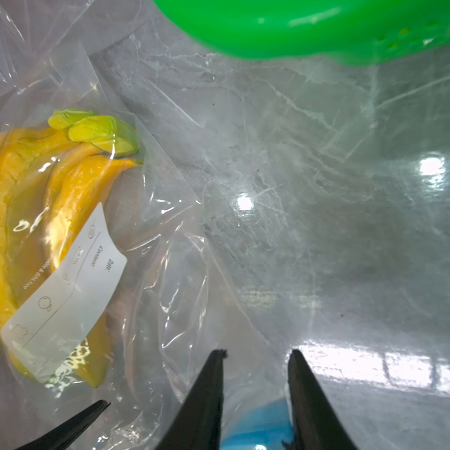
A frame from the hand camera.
Operator: Along whichever side is longest, how long is the white label at 55,319? Give it in cm. A rough figure will do.
Robot: 10 cm.
